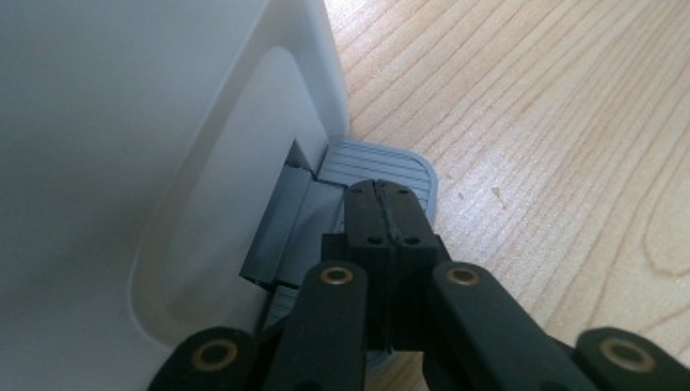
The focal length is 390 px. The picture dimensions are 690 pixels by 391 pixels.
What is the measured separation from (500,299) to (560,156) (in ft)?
0.27

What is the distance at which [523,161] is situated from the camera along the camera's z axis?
12.7cm

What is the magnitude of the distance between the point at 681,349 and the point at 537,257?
0.04 meters

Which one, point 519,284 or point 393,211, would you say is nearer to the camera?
point 393,211

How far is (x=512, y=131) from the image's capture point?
132 mm

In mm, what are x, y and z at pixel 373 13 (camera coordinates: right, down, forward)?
(12, -80, 169)

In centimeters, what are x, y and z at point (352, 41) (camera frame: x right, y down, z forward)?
(0.3, -6.5, 16.3)

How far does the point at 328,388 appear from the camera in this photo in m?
0.05

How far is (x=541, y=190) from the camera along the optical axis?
0.12m

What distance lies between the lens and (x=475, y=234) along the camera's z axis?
0.12 metres

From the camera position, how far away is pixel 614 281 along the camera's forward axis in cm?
10.7

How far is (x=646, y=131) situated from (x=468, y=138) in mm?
54

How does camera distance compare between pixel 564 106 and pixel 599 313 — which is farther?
pixel 564 106

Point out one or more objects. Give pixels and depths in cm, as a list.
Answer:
- grey pedal (387, 168): 11.5 cm

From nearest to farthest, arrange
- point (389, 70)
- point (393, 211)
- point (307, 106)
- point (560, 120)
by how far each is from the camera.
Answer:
point (393, 211) < point (307, 106) < point (560, 120) < point (389, 70)

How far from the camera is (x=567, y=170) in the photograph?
122 mm

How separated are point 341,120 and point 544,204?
0.07 m

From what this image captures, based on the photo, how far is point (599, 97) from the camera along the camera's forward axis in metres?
0.13
